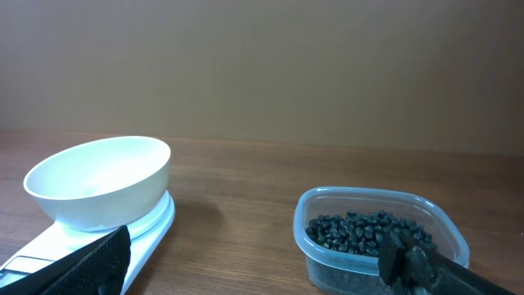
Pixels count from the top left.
What is the fingertip distance to the scale located at [60, 240]? Tell me briefly. Distance from the claw tips to the scale located at [60, 240] is estimated at 0.35 m.
